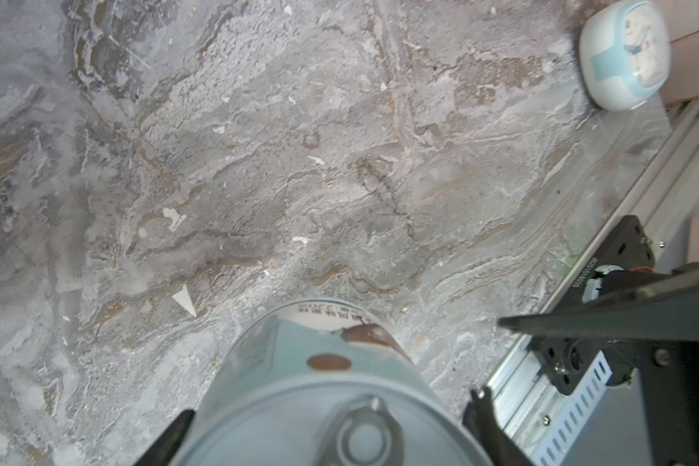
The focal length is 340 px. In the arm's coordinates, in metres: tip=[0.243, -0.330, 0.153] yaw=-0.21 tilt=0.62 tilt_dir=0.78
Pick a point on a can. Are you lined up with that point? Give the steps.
Can: at (322, 436)
Spot straight below the gripper: (325, 427)
Gap right in the picture ≈ -0.011 m
Gap up in the picture ≈ 0.012 m (measured parallel to the ground, though from here the point appears below the landing spot)
Picture right, in the arm's axes = (cos(yaw), sin(yaw)) = (cos(-0.21), sin(-0.21)) = (0.978, -0.208)
Picture up, in the arm's axes = (-sin(yaw), cos(yaw)) = (0.208, 0.978)
Move = gap right × picture right + gap up × picture up = -0.011 × (0.978, -0.208) + 0.012 × (0.208, 0.978) = (-0.008, 0.014) m
Target = tip + move = (0.243, -0.330) + (-0.008, 0.014) = (0.235, -0.316) m
Distance to move = √((-0.008)² + 0.014²) = 0.016 m
Lined up (within 0.02 m)? 0.016 < 0.02, so yes
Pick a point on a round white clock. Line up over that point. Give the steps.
Round white clock: at (624, 37)
Spot straight below the gripper: (325, 427)
Gap right in the picture ≈ 0.347 m
Gap up in the picture ≈ 0.229 m
Picture right, in the arm's axes = (cos(yaw), sin(yaw)) = (cos(-0.21), sin(-0.21)) = (0.978, -0.208)
Picture up, in the arm's axes = (-sin(yaw), cos(yaw)) = (0.208, 0.978)
Move = gap right × picture right + gap up × picture up = 0.347 × (0.978, -0.208) + 0.229 × (0.208, 0.978) = (0.387, 0.152) m
Target = tip + move = (0.243, -0.330) + (0.387, 0.152) = (0.630, -0.178) m
Distance to move = √(0.387² + 0.152²) = 0.416 m
Lined up already (within 0.02 m)? 0.416 ≥ 0.02, so no
